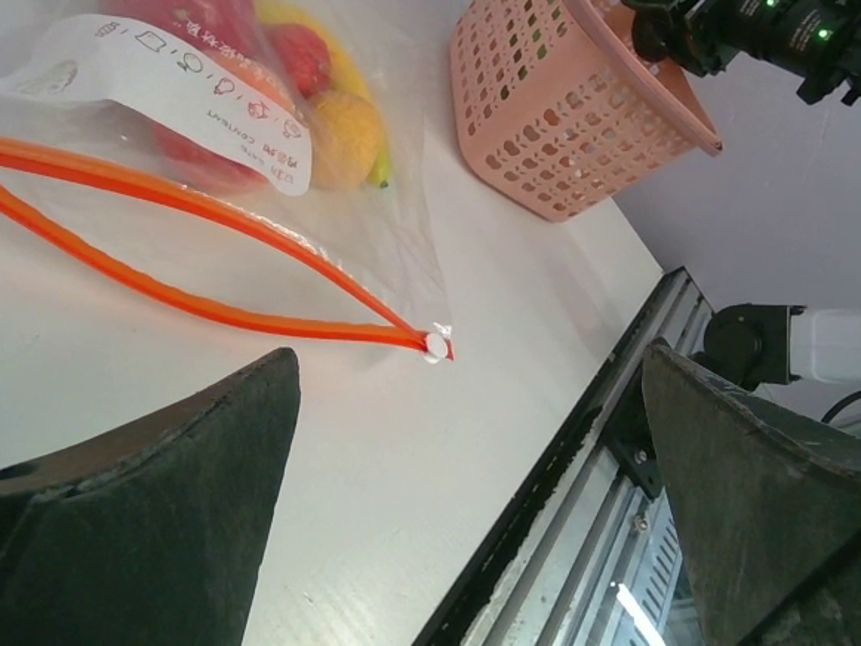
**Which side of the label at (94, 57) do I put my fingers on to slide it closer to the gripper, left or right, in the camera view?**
left

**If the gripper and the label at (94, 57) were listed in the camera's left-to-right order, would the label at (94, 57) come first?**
yes

